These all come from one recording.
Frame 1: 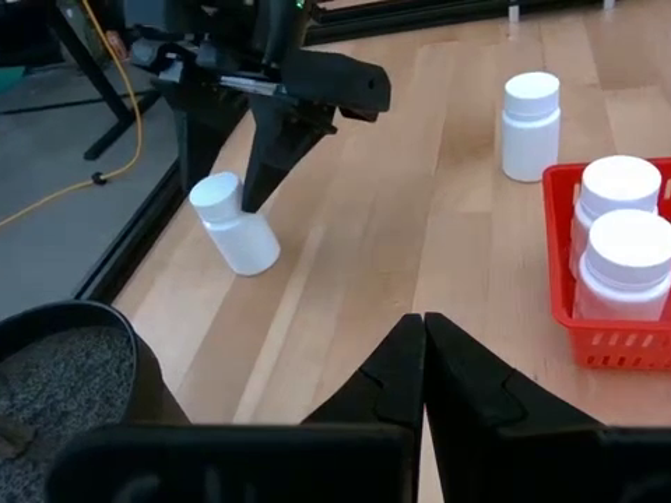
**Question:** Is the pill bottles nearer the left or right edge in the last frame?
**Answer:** right

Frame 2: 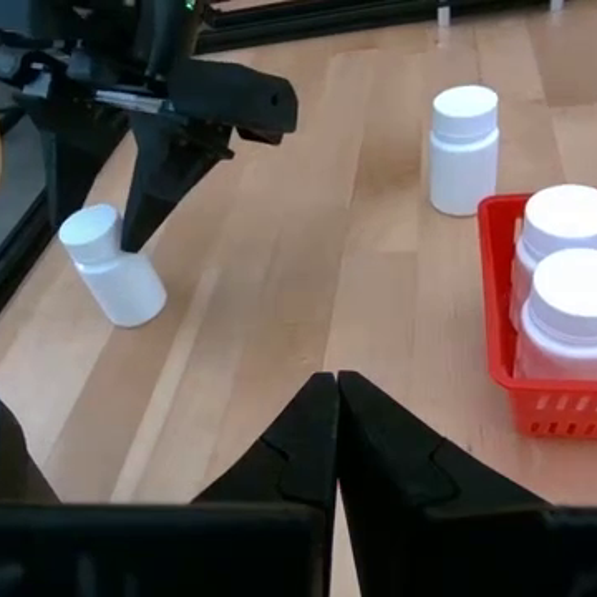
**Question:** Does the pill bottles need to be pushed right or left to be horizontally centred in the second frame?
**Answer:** left

